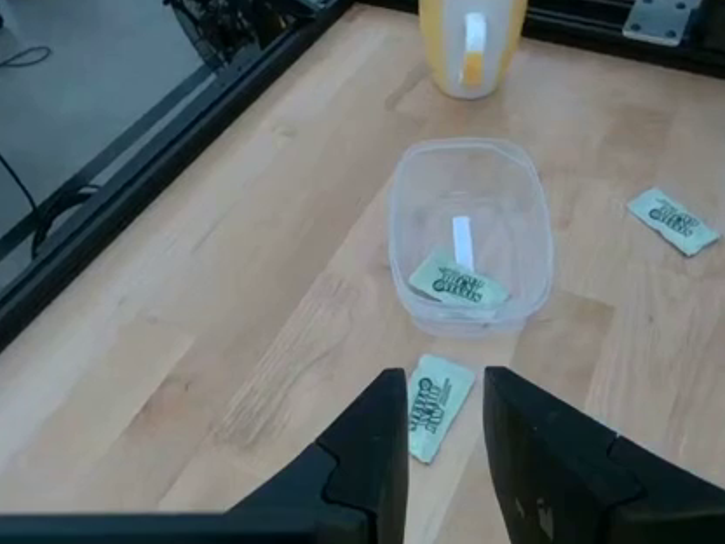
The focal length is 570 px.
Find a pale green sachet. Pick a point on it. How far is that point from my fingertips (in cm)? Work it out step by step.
Where the fingertips would meet: at (440, 384), depth ≈ 11.0 cm
Pale green sachet: at (656, 210), depth ≈ 40.5 cm
Forward = object depth − fingertip depth = 40.5 − 11.0 = 29.5 cm
Right of the fingertips ≈ 18.3 cm
Down from the fingertips ≈ -7.4 cm
Total distance = √(forward² + right² + down²) = √(29.5² + 18.3² + (-7.4)²) = 35.5 cm
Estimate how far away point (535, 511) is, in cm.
7.8
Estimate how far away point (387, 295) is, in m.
0.373
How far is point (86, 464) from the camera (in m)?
0.313
